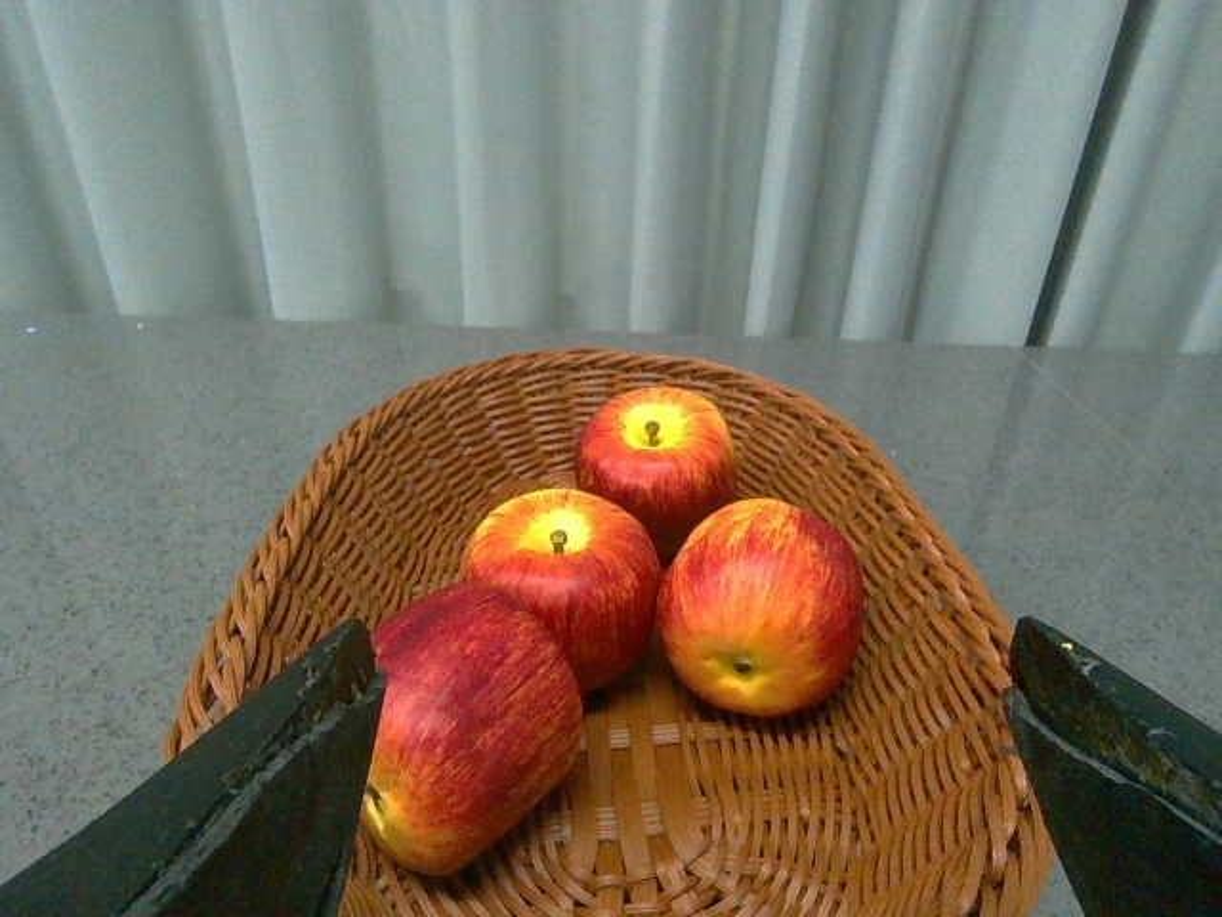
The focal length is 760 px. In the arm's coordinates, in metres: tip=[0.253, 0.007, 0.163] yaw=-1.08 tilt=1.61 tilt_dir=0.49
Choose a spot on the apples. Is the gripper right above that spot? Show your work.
Apples: at (631, 575)
Going straight down, the gripper lands: below the image
Gap right in the image ≈ 0.002 m
Gap up in the image ≈ 0.126 m
Image right, in the arm's axes = (cos(yaw), sin(yaw)) = (cos(-1.08), sin(-1.08)) = (0.471, -0.882)
Image up, in the arm's axes = (-sin(yaw), cos(yaw)) = (0.882, 0.471)
Move = gap right * image right + gap up * image up = 0.002 * (0.471, -0.882) + 0.126 * (0.882, 0.471) = (0.112, 0.058) m
New position = tip + move = (0.253, 0.007) + (0.112, 0.058) = (0.365, 0.065) m
Distance to move = sqrt(0.112^2 + 0.058^2) = 0.126 m
Lined up (within 0.02 m)? 0.126 >= 0.02, so no
